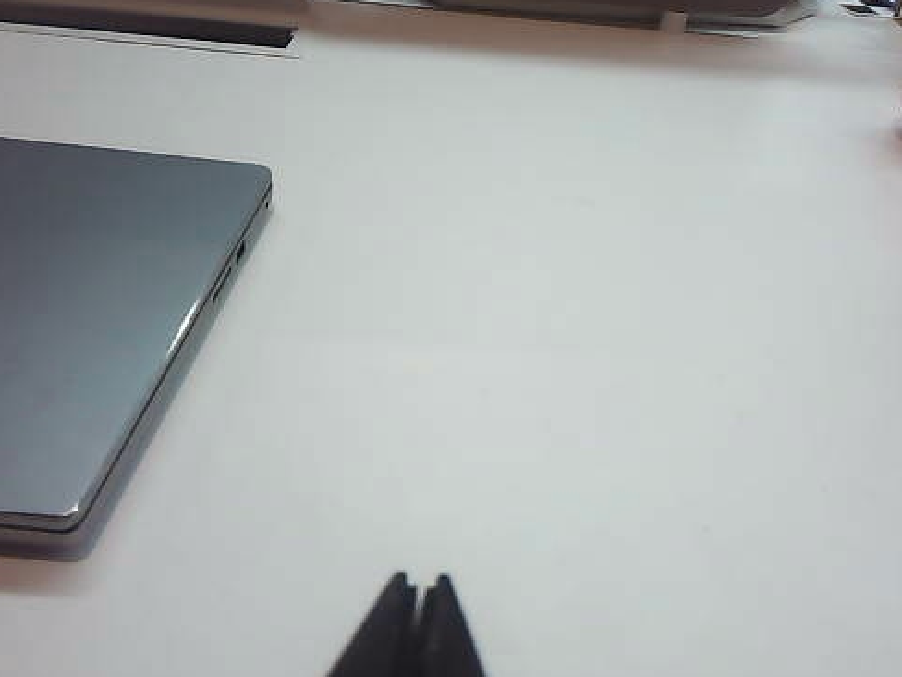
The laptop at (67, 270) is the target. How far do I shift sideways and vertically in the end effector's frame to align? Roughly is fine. Go 17 cm to the left and 9 cm down.
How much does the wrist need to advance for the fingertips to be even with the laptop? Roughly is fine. Roughly 22 cm.
